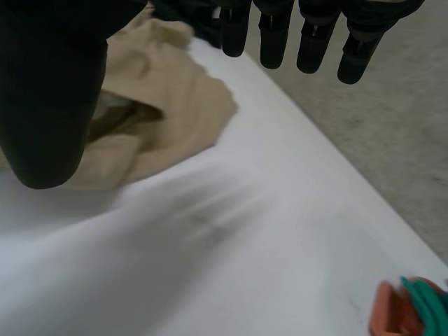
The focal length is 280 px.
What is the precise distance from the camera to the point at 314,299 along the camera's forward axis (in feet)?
0.972

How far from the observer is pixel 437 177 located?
57.4 centimetres

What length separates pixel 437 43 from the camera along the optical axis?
532 millimetres

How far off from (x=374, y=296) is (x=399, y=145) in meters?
0.380

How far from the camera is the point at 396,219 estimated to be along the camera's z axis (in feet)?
1.967

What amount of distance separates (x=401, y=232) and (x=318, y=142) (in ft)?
0.828

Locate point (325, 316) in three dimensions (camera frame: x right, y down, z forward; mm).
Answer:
(110, 160, 289)

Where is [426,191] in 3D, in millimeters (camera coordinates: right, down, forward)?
(443, 56, 591)

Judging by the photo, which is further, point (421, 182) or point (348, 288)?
point (421, 182)

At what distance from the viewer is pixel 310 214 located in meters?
0.398

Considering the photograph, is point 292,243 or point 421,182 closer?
point 292,243

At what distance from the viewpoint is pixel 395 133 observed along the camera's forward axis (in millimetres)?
605

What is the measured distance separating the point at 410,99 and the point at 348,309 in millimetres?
473

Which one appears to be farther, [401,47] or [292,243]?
[401,47]

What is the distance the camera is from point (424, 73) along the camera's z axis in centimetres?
55.2

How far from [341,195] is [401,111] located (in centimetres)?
25.5

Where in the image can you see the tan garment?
(158, 105)

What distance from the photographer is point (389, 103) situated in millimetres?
600
